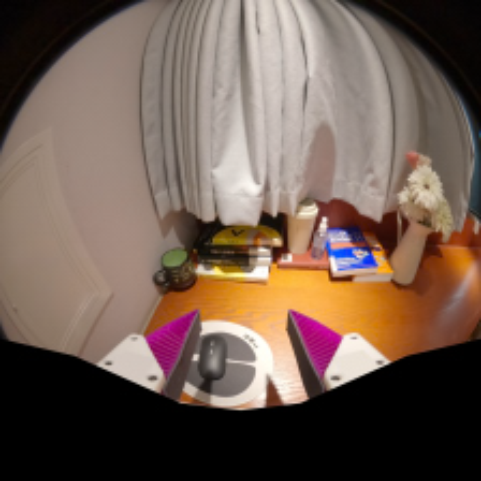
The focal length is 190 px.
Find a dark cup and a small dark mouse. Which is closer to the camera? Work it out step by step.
Dark cup: pixel (177, 273), depth ≈ 47.3 cm
Small dark mouse: pixel (213, 357), depth ≈ 31.7 cm
Comparison: 31.7 < 47.3
Closer: small dark mouse
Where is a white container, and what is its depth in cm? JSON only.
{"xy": [301, 224], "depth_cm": 49.7}
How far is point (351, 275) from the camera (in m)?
0.490
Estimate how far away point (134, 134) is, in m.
0.332
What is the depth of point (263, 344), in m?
0.367
